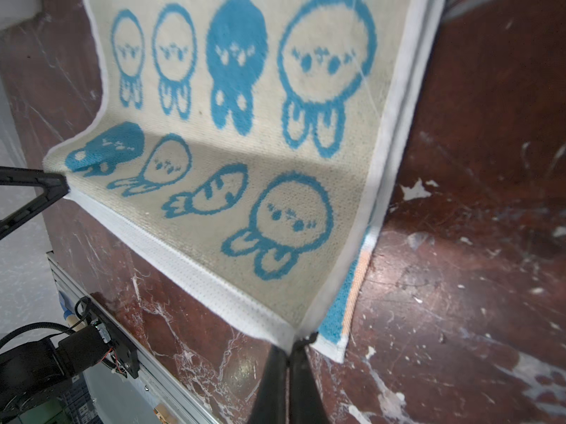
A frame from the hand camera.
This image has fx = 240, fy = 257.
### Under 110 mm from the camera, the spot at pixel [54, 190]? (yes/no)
no

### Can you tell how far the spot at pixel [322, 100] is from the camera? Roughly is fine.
about 118 mm

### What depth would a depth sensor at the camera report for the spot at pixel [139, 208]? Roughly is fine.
about 156 mm

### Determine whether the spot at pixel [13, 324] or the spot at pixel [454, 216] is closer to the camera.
the spot at pixel [454, 216]

